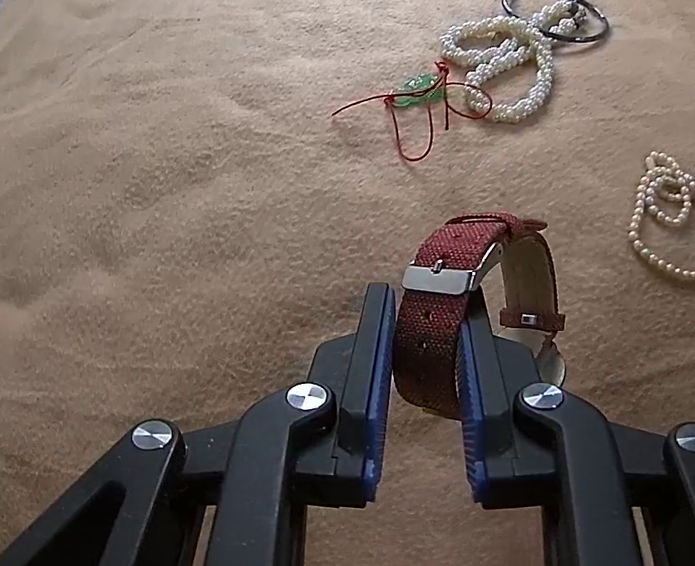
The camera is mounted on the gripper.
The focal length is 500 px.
Of the red fabric watch at (448,302) and the green pendant at (418,95), the lower depth value goes to the red fabric watch.
In this photo, of the tan blanket at (158,163) and the surface at (133,416), the more distant one is the tan blanket at (158,163).
The distance from the camera to the surface at (64,416) comes out to 180 mm.
Of the surface at (196,240) and the surface at (338,431), the lower depth value goes to the surface at (338,431).
The camera sees the surface at (438,217) at a depth of 204 mm.
